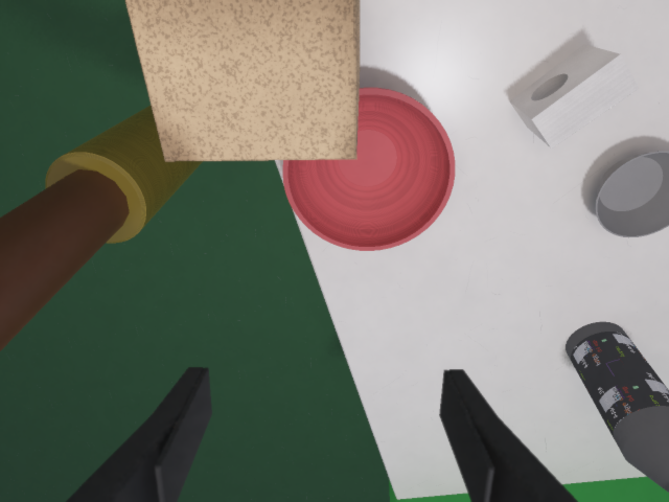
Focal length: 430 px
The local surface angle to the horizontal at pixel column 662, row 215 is 64°.
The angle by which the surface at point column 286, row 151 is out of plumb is 90°.
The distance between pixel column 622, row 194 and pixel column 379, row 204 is 20.9 cm.
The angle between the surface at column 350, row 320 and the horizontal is 0°.
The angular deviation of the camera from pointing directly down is 32°.
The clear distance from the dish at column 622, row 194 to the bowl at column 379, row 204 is 12.3 cm.
